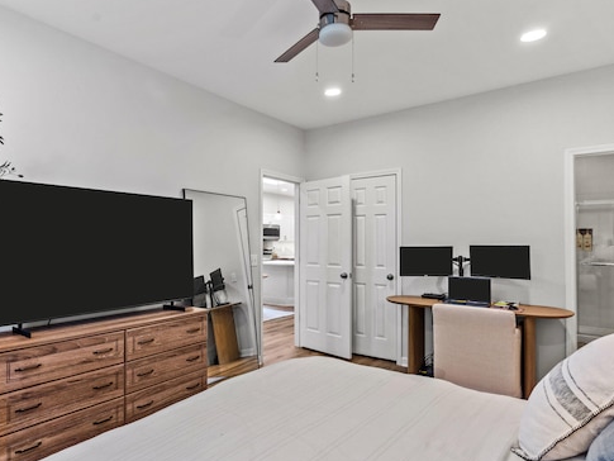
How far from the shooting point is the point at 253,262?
165 inches

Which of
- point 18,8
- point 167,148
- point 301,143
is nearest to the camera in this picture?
point 18,8

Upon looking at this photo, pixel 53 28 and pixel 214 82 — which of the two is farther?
pixel 214 82

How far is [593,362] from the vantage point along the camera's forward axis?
1.27 meters

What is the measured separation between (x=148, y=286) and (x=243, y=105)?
2.25 meters

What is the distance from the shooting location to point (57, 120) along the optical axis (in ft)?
8.43

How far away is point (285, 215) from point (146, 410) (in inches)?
273

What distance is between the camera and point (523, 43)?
3038 millimetres

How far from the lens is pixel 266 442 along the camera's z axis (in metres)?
1.28

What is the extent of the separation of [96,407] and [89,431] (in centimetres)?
14

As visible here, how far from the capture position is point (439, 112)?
4.23 metres

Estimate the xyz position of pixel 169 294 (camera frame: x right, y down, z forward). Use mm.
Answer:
(-1129, 522, 3049)

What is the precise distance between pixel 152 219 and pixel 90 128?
799 mm

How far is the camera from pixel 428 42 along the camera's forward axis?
2966 millimetres

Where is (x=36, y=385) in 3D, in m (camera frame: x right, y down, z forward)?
(-1.54, 0.88, 2.05)

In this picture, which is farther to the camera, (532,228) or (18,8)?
(532,228)

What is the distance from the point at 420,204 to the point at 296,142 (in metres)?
1.76

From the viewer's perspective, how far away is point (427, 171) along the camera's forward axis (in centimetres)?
429

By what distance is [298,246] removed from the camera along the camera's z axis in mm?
5049

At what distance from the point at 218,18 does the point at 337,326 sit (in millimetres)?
3390

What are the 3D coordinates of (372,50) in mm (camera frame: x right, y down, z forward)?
(495, -1382, 3051)

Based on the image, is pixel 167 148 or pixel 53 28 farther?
pixel 167 148

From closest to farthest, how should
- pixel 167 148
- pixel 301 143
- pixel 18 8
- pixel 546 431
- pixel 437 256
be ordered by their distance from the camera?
pixel 546 431
pixel 18 8
pixel 167 148
pixel 437 256
pixel 301 143
